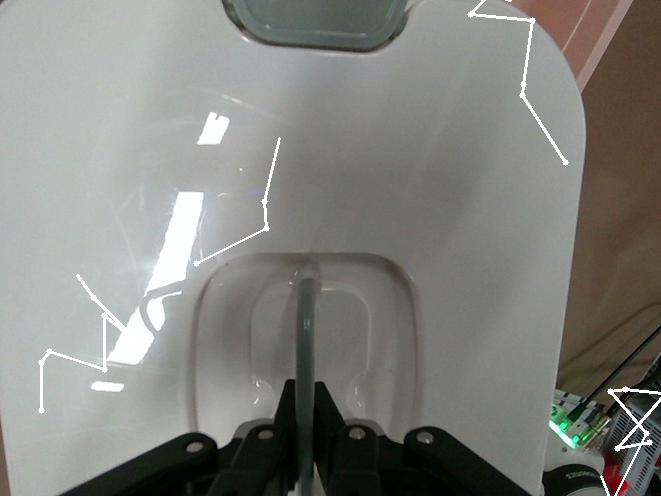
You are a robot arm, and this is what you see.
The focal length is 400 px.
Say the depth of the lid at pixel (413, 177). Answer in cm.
17.9cm
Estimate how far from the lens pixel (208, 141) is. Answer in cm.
16.3cm
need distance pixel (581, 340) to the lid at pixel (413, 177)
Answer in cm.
62.5cm
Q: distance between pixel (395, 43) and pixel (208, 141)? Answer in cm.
8.5cm
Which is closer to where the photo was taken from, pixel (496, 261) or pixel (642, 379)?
pixel (496, 261)
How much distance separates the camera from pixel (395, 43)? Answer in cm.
15.9cm
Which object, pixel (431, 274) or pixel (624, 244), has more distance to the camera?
pixel (624, 244)
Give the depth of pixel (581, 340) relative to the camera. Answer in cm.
65.0cm
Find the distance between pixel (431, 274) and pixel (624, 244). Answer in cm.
56.5cm
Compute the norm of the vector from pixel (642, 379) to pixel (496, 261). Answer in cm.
71.9cm
